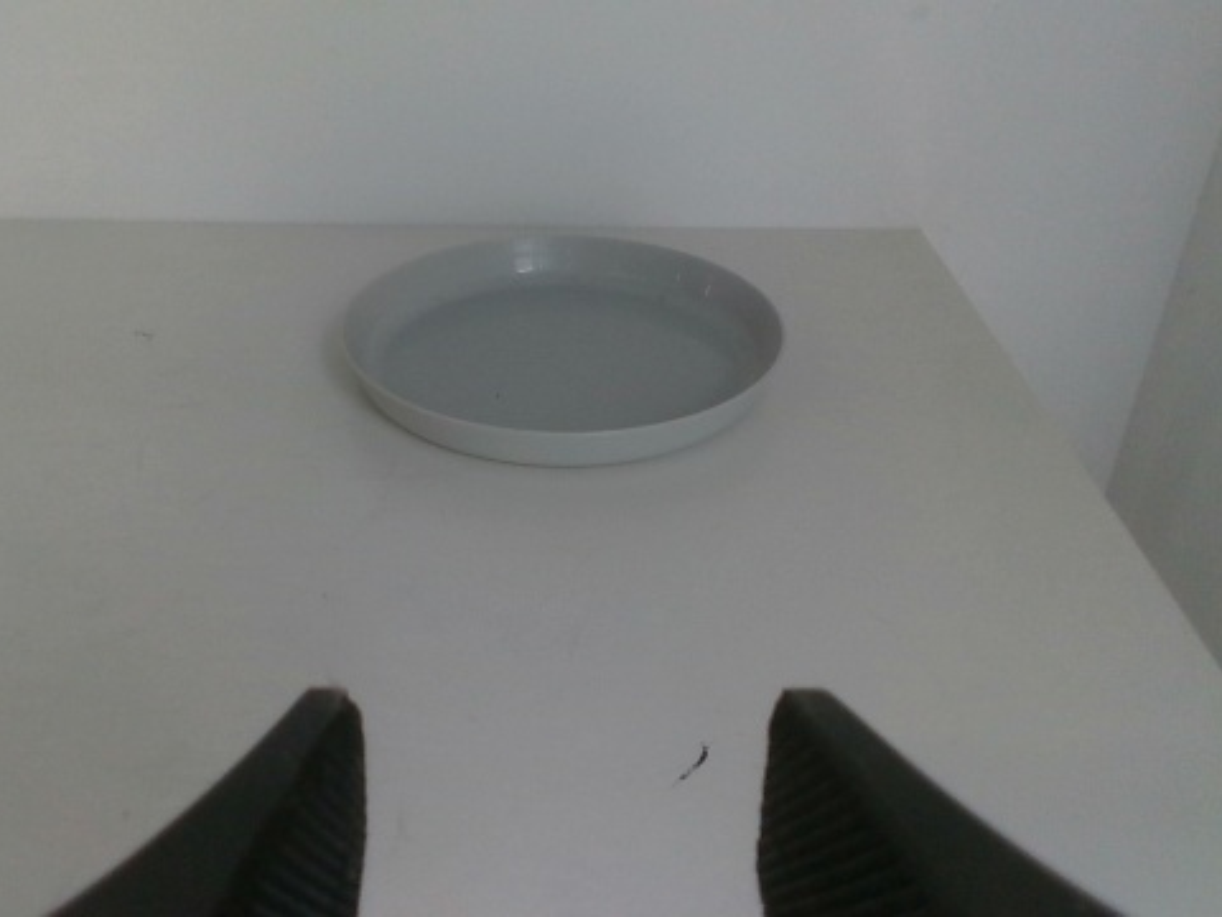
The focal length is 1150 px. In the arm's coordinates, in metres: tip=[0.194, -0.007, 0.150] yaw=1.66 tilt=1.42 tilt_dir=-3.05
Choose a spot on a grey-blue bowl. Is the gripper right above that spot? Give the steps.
Grey-blue bowl: at (561, 345)
Going straight down, the gripper lands: below the image
Gap right in the image ≈ 0.015 m
Gap up in the image ≈ 0.387 m
Image right, in the arm's axes = (cos(yaw), sin(yaw)) = (cos(1.66), sin(1.66)) = (-0.089, 0.996)
Image up, in the arm's axes = (-sin(yaw), cos(yaw)) = (-0.996, -0.089)
Move = gap right * image right + gap up * image up = 0.015 * (-0.089, 0.996) + 0.387 * (-0.996, -0.089) = (-0.387, -0.020) m
Goal = tip + move = (0.194, -0.007) + (-0.387, -0.020) = (-0.193, -0.027) m
Distance to move = sqrt((-0.387)^2 + (-0.020)^2) = 0.388 m
Lined up (within 0.02 m)? 0.388 >= 0.02, so no
